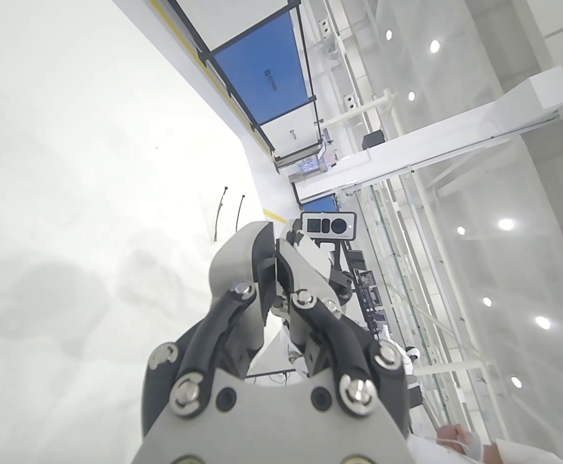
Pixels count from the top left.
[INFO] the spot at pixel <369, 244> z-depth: 197.7 in
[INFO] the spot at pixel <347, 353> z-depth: 2.7 in
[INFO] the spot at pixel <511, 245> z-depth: 121.4 in
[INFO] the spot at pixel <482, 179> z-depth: 129.4 in
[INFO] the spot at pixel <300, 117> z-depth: 128.5 in
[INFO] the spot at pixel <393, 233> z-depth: 190.9 in
